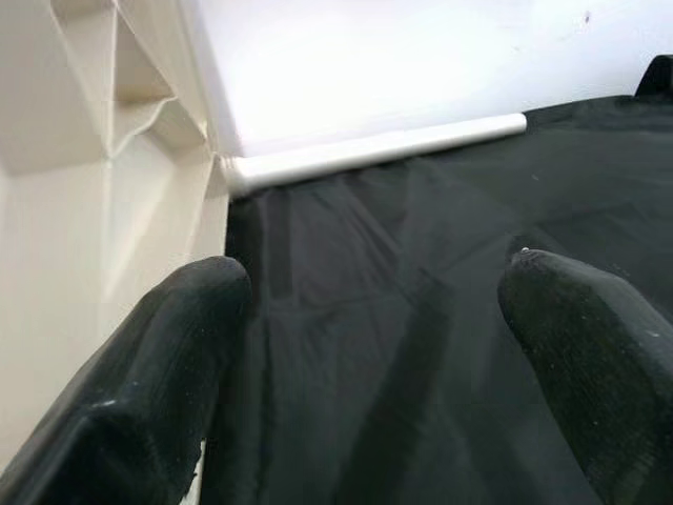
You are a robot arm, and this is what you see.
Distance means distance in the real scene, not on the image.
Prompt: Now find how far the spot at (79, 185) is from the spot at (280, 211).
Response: about 28.5 centimetres

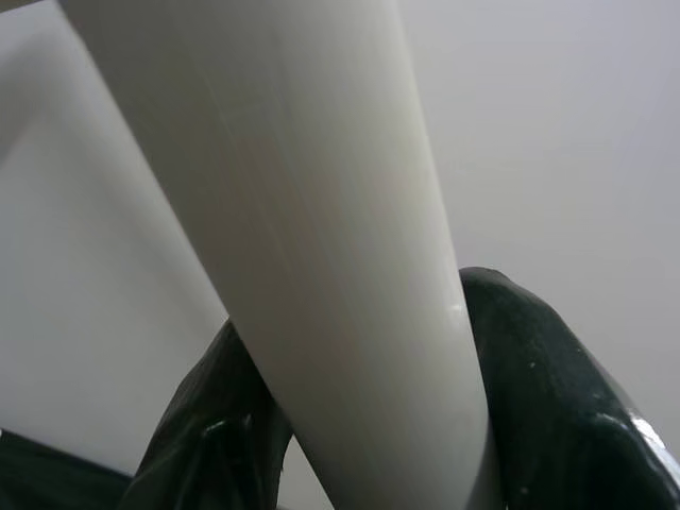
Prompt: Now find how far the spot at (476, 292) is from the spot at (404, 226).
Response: about 2.6 centimetres

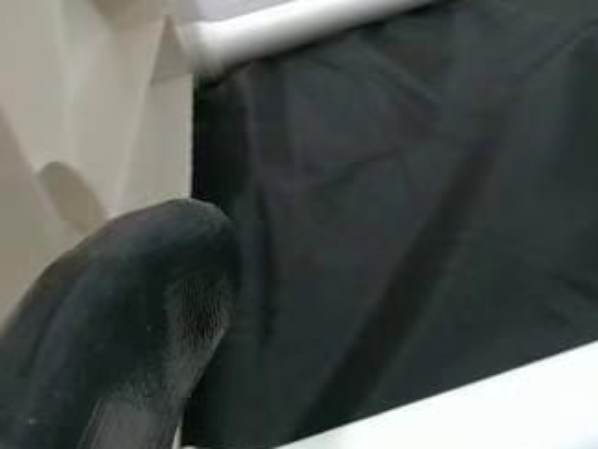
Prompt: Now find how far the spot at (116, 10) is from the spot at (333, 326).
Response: about 29.4 centimetres

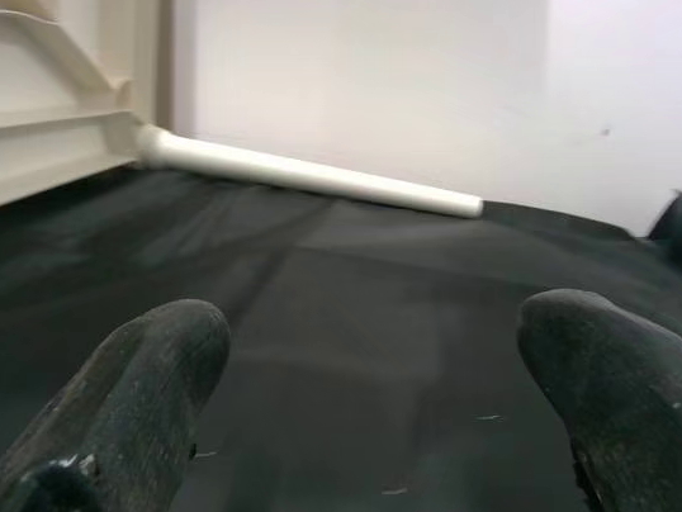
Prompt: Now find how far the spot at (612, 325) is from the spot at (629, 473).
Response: about 2.1 centimetres

